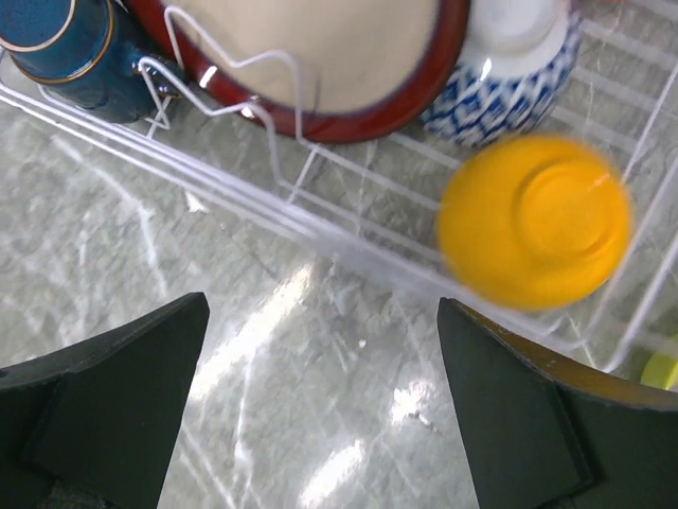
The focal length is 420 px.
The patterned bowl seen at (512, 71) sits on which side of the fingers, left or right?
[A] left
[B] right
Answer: B
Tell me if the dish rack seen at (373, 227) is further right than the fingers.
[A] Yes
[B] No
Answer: A
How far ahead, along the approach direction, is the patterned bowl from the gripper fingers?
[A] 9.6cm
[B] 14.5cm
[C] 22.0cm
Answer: B
